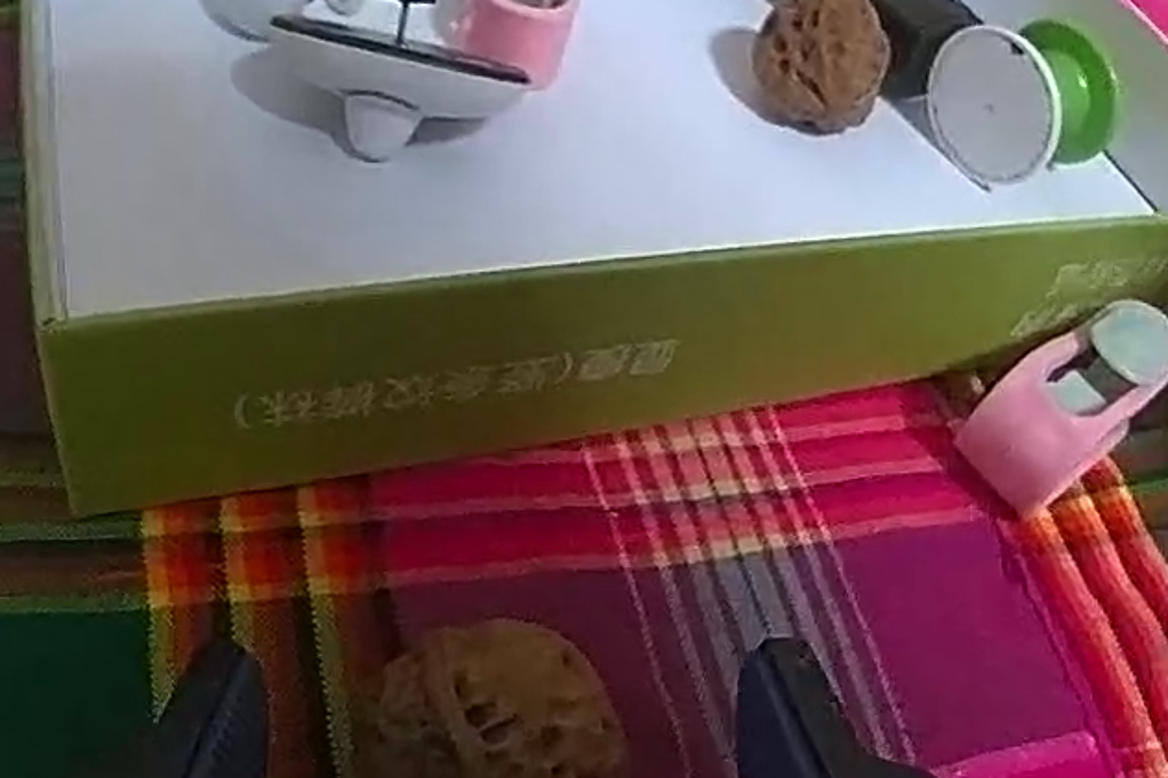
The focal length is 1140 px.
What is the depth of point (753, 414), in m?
0.17
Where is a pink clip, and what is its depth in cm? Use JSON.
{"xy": [512, 10], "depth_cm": 20.5}
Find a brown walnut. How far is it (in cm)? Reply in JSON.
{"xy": [485, 758], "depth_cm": 10.7}
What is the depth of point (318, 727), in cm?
13.0
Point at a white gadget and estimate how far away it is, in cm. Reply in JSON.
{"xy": [318, 47], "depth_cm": 17.8}
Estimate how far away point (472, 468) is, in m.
0.16
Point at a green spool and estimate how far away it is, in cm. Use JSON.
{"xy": [1030, 93], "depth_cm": 20.9}
